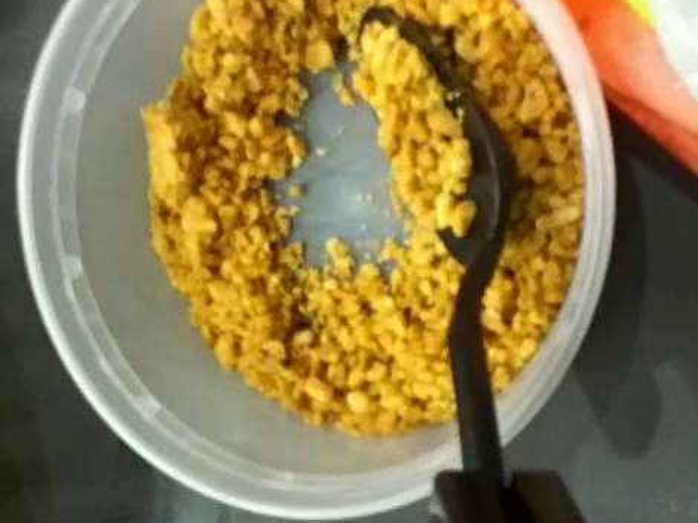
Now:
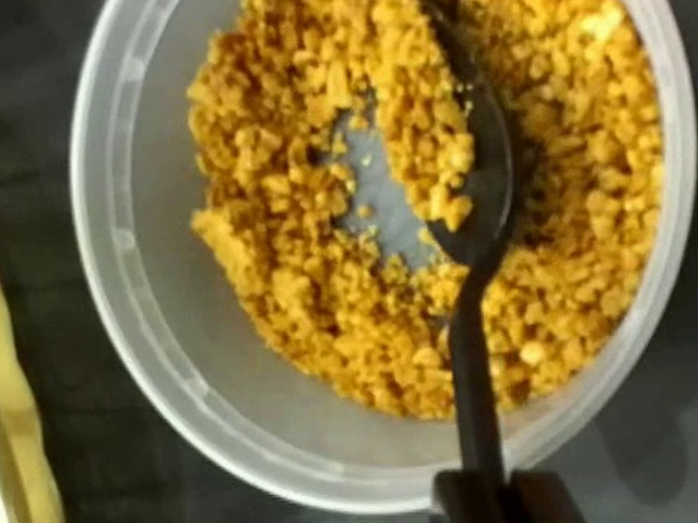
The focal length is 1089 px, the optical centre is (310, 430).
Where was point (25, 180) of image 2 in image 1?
out of view
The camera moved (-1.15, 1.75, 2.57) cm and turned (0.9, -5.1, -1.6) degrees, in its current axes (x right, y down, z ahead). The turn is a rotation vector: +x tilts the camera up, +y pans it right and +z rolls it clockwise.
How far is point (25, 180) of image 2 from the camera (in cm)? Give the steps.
Match in image 1: out of view, so can't triangulate
Depth ≈ 27.6 cm
